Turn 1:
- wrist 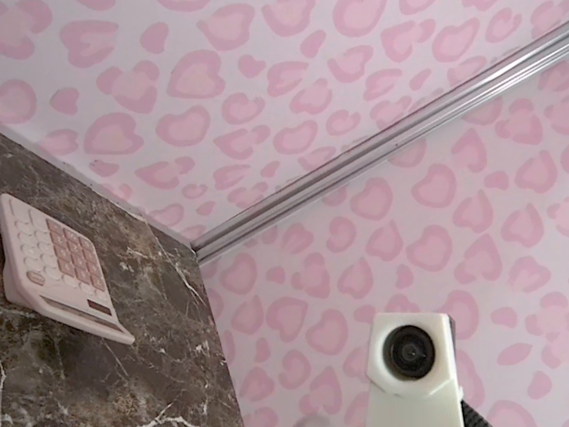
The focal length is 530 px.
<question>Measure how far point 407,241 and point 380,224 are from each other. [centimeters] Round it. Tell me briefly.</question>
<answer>Around 5 cm, point to point.</answer>
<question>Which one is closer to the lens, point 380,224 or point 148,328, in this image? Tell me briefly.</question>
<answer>It looks like point 148,328 is nearer.</answer>
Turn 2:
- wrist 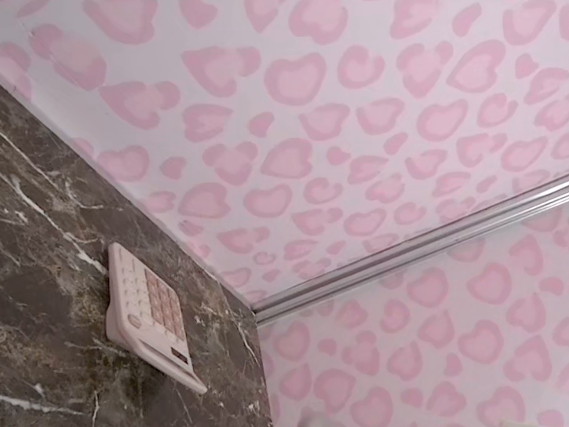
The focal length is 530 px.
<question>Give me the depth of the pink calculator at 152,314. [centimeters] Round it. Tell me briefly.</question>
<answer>Looks like 57 cm.</answer>
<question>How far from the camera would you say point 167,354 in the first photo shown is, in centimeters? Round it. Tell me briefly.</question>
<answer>Its depth is about 67 cm.</answer>
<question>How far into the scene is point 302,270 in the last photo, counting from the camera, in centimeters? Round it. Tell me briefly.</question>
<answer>Estimated at 93 cm.</answer>
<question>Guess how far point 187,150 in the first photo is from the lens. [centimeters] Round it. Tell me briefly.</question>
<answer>About 78 cm.</answer>
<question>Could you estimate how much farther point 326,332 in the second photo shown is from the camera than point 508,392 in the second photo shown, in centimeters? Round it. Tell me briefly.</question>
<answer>17 cm farther.</answer>
